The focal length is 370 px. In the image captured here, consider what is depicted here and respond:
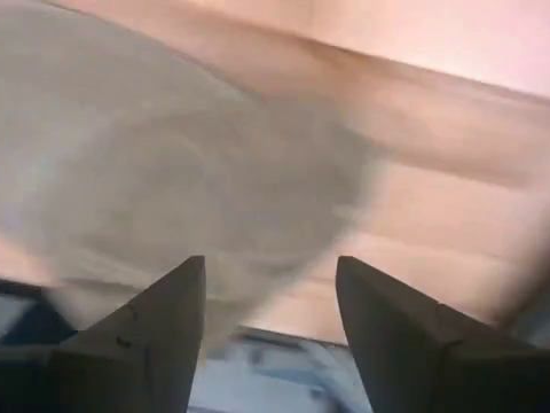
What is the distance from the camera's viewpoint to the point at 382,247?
0.221m

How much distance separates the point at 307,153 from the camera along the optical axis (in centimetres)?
18.9

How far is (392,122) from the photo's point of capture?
178mm

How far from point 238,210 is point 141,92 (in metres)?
0.081

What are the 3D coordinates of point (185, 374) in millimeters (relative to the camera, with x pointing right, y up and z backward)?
(-20, -37, -79)

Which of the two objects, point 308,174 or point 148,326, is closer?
point 148,326

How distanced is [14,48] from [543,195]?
0.263m

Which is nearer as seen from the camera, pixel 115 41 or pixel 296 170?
pixel 115 41

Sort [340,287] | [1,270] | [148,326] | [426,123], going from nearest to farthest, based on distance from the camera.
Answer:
[148,326]
[340,287]
[426,123]
[1,270]

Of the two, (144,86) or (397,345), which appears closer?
(397,345)

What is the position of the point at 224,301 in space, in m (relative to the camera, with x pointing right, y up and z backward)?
(-0.035, -0.065, -0.252)

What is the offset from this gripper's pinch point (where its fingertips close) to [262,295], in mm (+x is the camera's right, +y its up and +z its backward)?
(-9, -40, -139)

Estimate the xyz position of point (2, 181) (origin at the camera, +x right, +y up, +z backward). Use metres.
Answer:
(-0.145, 0.013, -0.185)

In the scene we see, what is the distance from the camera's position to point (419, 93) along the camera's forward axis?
0.559 ft

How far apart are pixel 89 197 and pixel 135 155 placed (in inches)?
1.50

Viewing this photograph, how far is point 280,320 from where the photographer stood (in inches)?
10.33

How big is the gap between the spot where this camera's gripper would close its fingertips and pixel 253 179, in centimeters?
9.6

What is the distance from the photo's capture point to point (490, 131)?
18.0 cm

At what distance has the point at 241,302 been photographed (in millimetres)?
253

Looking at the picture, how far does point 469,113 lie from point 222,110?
0.112 metres

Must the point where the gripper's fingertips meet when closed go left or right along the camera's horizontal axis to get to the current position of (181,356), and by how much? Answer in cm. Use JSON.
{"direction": "left", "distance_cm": 1.9}

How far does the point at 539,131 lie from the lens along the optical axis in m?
0.179

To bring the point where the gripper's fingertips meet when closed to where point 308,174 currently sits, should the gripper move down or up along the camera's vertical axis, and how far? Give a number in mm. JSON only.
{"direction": "up", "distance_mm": 35}

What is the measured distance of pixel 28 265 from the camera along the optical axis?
244mm

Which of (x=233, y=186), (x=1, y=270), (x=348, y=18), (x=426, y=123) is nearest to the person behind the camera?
(x=348, y=18)

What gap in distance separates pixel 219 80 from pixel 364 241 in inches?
4.71

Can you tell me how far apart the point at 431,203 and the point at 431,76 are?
0.067m
